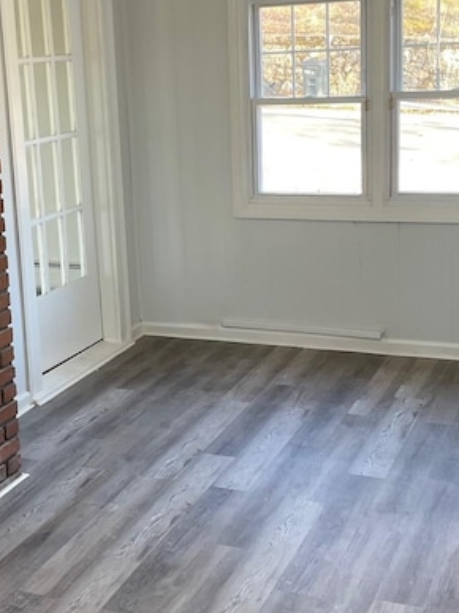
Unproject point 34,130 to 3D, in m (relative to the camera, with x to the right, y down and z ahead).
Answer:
(-0.94, -0.84, 4.49)

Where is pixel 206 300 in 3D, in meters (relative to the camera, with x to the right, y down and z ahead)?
(-0.13, -0.04, 5.44)

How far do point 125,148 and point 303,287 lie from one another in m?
1.25

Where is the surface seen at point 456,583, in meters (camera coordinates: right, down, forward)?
(0.67, 0.82, 3.01)

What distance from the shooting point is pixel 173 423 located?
4.26 metres

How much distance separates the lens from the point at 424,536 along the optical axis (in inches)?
130

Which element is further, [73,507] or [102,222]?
[102,222]

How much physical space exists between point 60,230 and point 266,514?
2.00 metres

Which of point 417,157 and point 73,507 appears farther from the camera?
point 417,157

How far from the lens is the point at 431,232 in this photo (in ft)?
16.1

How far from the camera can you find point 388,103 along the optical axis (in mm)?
4802

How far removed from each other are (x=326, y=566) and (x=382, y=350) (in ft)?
7.00

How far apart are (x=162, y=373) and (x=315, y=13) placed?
6.58 ft

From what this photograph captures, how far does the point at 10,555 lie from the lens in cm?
319

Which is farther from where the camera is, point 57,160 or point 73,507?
point 57,160

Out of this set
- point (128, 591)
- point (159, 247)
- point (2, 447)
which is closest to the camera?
point (128, 591)

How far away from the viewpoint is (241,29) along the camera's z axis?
4.97 m

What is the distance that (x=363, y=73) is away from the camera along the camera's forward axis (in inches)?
190

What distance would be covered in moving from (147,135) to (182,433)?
6.25 feet

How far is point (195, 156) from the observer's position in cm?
525

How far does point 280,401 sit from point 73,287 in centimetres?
128

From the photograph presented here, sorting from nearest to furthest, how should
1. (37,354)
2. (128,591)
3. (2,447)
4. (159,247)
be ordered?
(128,591) < (2,447) < (37,354) < (159,247)

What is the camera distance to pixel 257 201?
520cm
